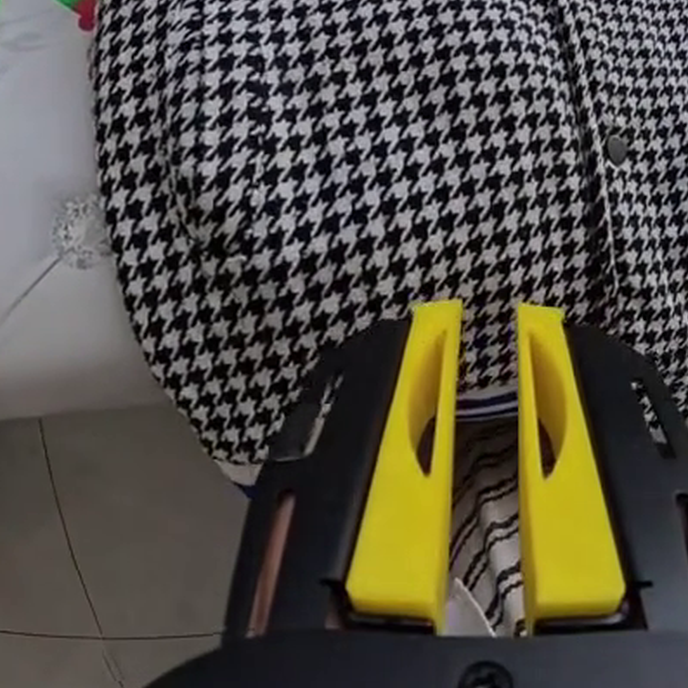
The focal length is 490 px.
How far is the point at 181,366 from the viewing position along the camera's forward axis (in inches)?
9.41

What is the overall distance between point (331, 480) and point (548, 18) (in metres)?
0.24

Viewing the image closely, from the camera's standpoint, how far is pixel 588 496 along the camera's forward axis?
0.227 ft

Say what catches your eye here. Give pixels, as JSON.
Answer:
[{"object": "black-and-white checkered jacket", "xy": [383, 30]}]

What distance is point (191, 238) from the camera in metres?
0.22

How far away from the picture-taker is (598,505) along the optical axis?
6.8 cm

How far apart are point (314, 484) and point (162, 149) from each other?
18.8 cm

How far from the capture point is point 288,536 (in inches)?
3.00

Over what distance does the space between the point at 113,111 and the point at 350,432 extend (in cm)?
20.5

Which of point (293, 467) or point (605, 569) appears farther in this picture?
point (293, 467)

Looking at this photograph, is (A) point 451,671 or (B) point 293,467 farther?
(B) point 293,467

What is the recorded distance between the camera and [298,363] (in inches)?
9.16

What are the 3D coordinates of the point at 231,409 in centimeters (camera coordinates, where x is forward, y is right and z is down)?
(24.4, -5.6, 3.2)

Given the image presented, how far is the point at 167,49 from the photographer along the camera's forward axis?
7.87 inches

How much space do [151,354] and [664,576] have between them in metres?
0.23

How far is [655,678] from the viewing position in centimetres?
4.1

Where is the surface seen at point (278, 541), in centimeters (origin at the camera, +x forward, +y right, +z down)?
(7.6, -1.2, 3.1)
